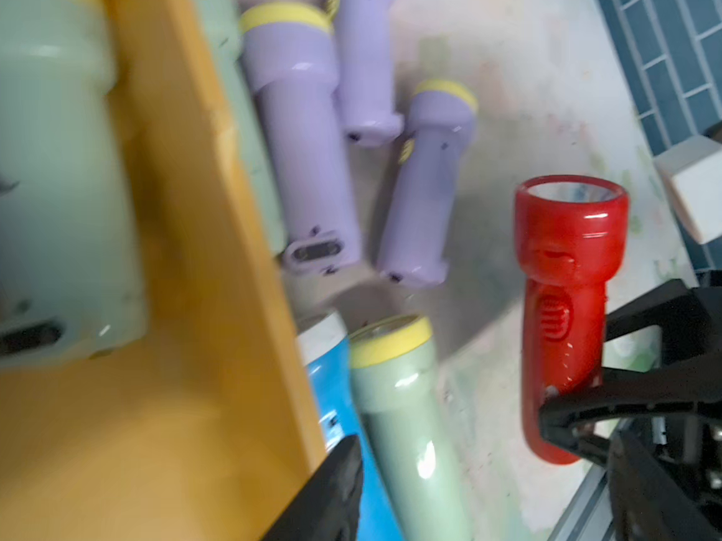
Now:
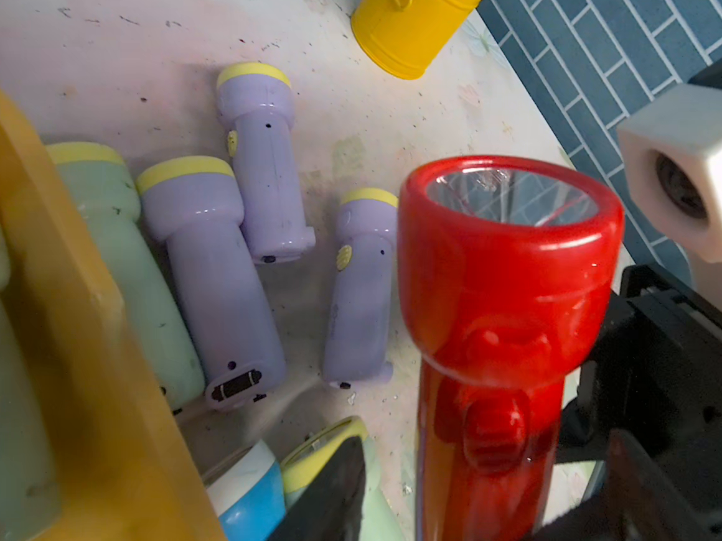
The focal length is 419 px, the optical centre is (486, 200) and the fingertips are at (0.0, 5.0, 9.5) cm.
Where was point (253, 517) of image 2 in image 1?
[326, 377]
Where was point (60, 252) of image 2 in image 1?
[178, 63]
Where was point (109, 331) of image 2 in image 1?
[223, 151]
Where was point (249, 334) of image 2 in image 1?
[333, 204]
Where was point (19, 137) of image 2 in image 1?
out of view
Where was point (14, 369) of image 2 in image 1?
[113, 175]
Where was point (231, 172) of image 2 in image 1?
[331, 34]
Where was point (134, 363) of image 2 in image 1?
[243, 190]
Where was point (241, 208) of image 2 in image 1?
[337, 75]
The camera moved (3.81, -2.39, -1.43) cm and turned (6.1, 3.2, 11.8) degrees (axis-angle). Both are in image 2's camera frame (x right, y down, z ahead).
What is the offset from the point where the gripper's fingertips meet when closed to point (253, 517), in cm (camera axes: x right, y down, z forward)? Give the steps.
Same point in image 1: (326, 377)
Lens distortion: small
Without the rotation = (326, 377) rotated by (-6.1, -3.2, -11.8) degrees = (336, 471)
Disparity in x = 336 - 253 = 83 px
Pixels from centre = 336 - 486 = -150 px
Depth = (focal length × move right - pixels from centre × move ahead) / disparity = (419 × 3.81 - (-150) × (-1.43)) / 83 = (1596.39 - 214.5) / 83 = 1381.89 / 83 = 16.6 cm
Right of the camera ≈ -9.2 cm
Down from the camera ≈ 11.7 cm
Offset = (right, down, depth) - fingertips = (-9.2, 11.7, 16.6) - (0.0, 5.0, 9.5) = (-9.2, 6.7, 7.1) cm
Between the fingers? no
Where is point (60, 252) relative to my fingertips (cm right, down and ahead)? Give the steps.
Same point in image 1: (178, 63)
Lens distortion: small, but non-square pixels can throw off triangulation
Depth ≈ 15.0 cm
Right of the camera ≈ -15.3 cm
Down from the camera ≈ 1.7 cm
Offset = (right, down, depth) - fingertips = (-15.3, 1.7, 15.0) - (0.0, 5.0, 9.5) = (-15.3, -3.3, 5.5) cm
Between the fingers? no
